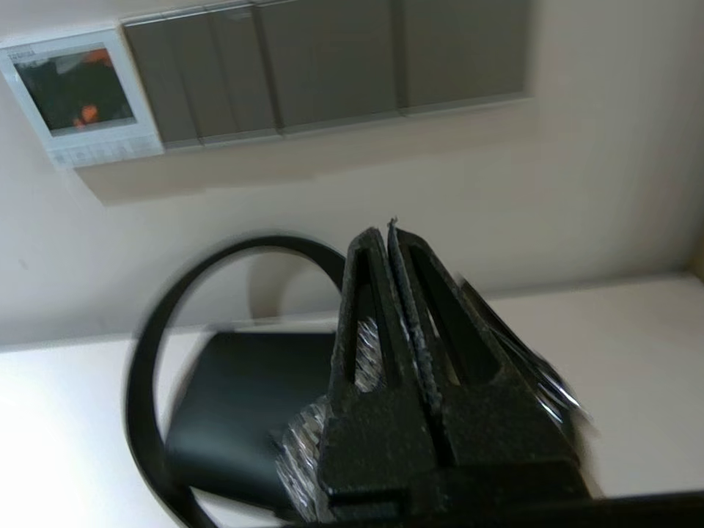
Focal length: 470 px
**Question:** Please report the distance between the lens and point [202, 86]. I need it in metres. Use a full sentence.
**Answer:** The z-distance from the camera to point [202, 86] is 0.33m.

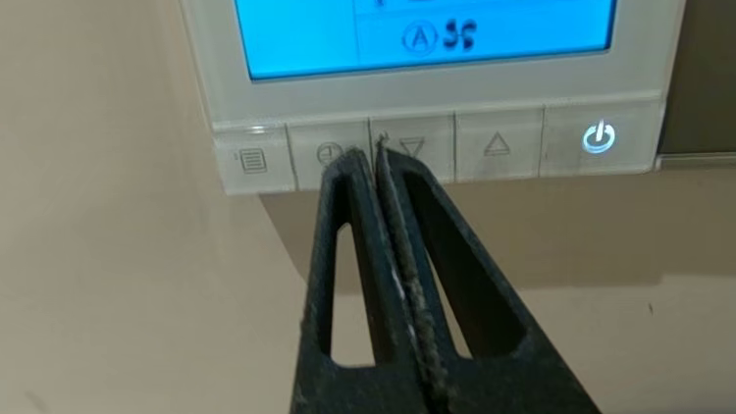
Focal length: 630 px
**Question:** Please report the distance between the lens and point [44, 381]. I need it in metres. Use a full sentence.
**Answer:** The z-distance from the camera to point [44, 381] is 0.19m.

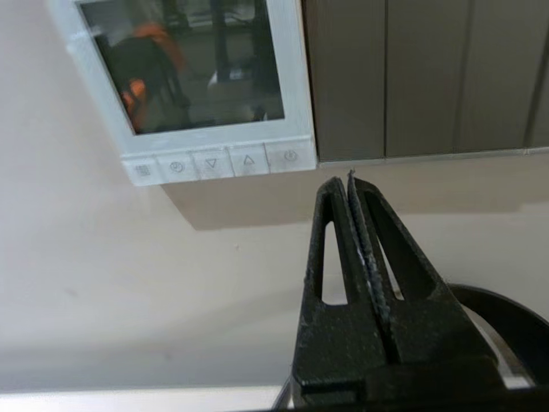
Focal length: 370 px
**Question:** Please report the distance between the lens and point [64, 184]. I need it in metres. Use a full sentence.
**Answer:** The z-distance from the camera to point [64, 184] is 0.19m.

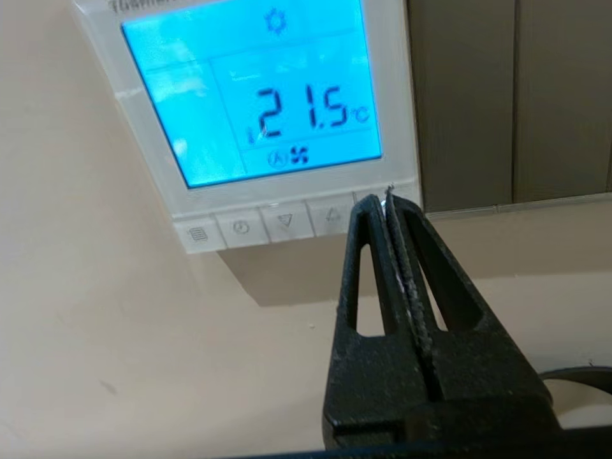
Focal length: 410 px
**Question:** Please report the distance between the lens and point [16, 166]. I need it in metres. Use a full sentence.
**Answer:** The z-distance from the camera to point [16, 166] is 0.16m.

